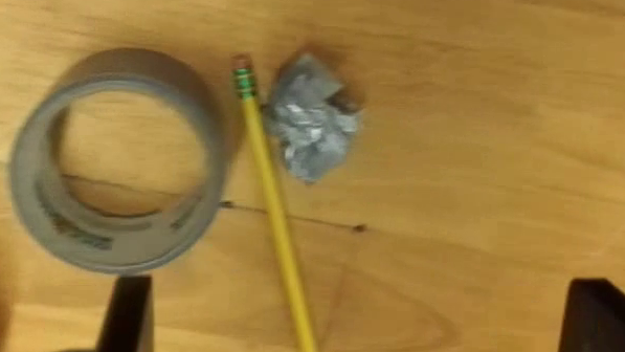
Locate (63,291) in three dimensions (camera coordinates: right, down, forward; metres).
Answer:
(-0.129, 0.060, 0.384)

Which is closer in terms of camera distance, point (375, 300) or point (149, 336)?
point (149, 336)

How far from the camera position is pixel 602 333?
0.15 metres

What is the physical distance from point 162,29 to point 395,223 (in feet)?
0.48

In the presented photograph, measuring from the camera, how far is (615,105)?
37.9 cm

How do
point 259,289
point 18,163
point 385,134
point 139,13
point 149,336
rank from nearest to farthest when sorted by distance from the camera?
point 149,336, point 18,163, point 139,13, point 385,134, point 259,289

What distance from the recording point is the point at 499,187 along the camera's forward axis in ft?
1.27

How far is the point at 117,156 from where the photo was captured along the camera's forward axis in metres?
0.36

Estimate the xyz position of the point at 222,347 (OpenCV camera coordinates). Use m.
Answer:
(-0.048, 0.092, 0.405)

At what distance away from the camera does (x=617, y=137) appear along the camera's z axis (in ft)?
1.26

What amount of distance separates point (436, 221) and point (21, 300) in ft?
0.71

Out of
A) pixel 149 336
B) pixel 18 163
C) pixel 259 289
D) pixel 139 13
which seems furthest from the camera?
pixel 259 289

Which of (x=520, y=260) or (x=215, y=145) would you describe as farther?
(x=520, y=260)

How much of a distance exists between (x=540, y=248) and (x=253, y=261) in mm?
144

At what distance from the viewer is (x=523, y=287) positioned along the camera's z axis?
0.41 m

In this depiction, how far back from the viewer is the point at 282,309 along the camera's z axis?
0.40 meters

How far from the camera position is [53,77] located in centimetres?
34.5

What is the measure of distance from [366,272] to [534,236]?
8.5 centimetres

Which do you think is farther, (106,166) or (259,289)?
(259,289)

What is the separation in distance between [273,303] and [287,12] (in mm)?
149

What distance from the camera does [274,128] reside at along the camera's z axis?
35.3cm

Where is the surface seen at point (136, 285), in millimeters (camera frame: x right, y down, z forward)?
(-34, 21, 146)

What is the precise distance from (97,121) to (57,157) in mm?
27
